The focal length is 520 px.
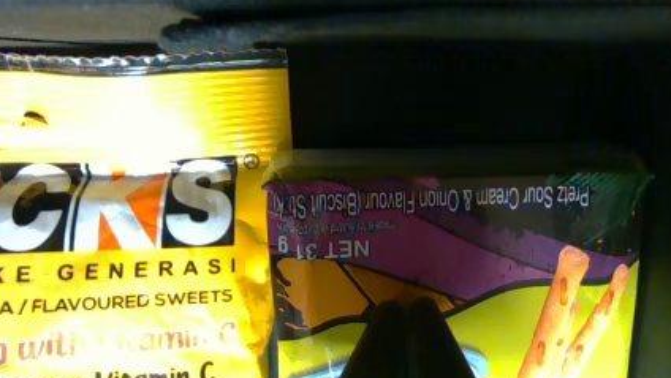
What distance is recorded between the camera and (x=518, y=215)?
0.314ft

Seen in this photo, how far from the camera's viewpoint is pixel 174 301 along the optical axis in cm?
11.5

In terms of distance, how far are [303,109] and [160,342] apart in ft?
0.19

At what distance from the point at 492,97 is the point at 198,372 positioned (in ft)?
0.28

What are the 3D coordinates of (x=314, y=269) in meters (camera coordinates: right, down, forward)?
(-0.004, 0.015, 0.098)

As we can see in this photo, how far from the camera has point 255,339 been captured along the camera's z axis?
11.6cm

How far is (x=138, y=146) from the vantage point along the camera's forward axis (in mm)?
115

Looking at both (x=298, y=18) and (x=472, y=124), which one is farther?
(x=472, y=124)

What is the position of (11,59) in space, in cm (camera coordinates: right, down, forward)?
(-6.4, -2.6, 10.9)

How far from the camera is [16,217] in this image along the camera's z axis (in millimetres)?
115

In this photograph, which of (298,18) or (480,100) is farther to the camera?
(480,100)

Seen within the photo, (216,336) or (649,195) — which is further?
(216,336)

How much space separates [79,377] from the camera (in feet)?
0.37

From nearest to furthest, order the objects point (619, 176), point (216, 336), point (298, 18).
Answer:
point (298, 18), point (619, 176), point (216, 336)

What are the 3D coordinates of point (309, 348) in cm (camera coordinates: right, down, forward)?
(-0.4, 3.0, 10.1)

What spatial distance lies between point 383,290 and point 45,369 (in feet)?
0.23

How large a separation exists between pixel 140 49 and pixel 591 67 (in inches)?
3.75

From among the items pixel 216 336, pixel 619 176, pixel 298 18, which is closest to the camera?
pixel 298 18

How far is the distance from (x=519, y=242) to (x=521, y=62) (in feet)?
0.13

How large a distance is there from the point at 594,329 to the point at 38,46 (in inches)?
4.91

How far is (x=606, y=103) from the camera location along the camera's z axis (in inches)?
4.17

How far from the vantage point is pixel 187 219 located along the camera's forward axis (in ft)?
0.38

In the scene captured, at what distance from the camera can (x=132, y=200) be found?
116mm
